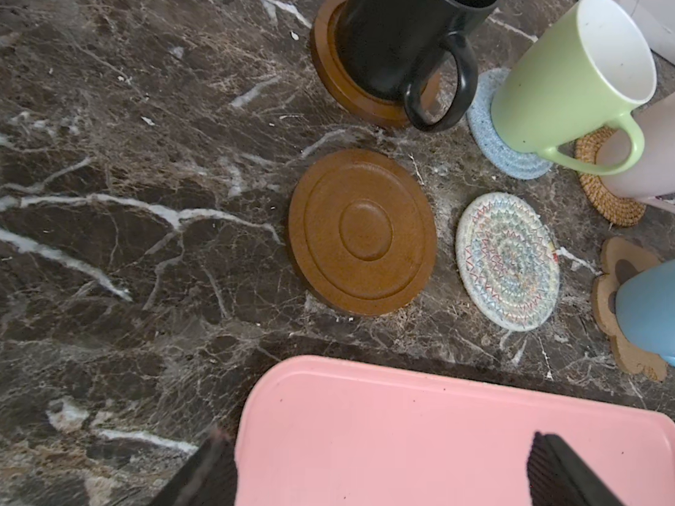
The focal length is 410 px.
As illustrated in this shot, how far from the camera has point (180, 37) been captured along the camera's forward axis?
0.271 m

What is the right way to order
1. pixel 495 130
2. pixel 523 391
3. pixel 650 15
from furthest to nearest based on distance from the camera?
1. pixel 650 15
2. pixel 495 130
3. pixel 523 391

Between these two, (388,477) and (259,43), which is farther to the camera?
(259,43)

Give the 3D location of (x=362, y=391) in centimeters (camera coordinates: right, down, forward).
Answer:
(1.7, 7.9, 26.0)

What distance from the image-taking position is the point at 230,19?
11.29 inches

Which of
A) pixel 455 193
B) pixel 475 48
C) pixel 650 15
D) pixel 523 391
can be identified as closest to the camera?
pixel 523 391

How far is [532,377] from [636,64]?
241 millimetres

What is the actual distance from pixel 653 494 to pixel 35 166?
0.488 m

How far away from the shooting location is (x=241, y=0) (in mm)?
293

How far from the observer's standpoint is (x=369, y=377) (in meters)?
0.261

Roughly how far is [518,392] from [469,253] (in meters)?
0.098

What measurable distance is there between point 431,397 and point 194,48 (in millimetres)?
265

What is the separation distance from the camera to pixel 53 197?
0.230m

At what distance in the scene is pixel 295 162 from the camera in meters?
0.281

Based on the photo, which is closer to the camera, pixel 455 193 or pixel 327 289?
pixel 327 289

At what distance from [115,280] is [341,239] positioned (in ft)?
0.418

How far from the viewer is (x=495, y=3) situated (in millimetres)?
232

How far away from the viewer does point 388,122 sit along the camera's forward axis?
30.9 cm

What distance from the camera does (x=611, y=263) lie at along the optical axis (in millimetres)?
368

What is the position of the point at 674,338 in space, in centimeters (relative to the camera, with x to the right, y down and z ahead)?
(26.9, 6.4, 30.6)

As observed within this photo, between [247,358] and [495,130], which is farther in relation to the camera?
[495,130]

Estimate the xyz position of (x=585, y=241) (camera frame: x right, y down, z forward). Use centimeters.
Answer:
(23.7, -1.1, 36.9)

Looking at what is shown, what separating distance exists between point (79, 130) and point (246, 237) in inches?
4.08
